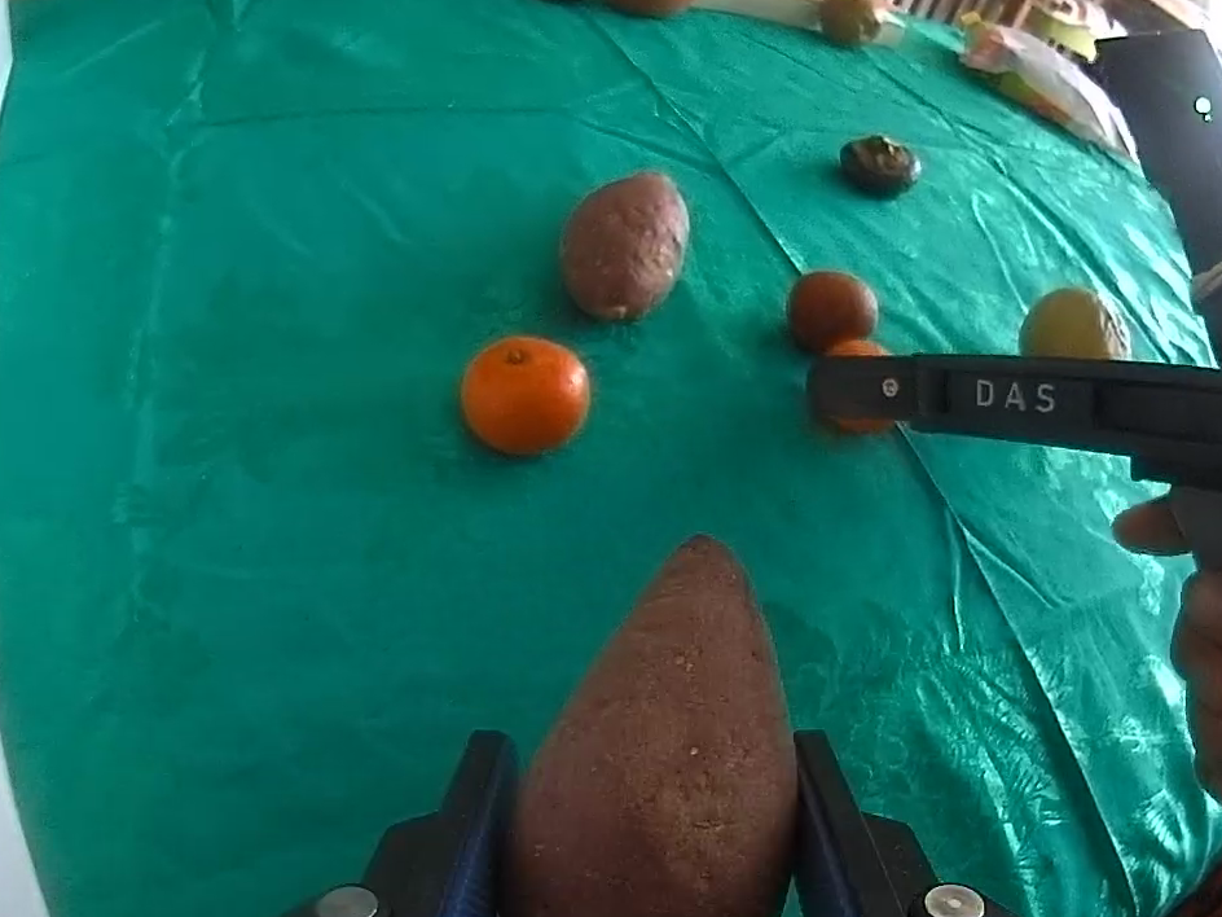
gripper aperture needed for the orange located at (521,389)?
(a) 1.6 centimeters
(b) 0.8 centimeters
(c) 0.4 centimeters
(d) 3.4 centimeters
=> (d)
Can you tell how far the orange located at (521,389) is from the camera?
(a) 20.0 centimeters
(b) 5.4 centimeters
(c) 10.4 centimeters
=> (a)
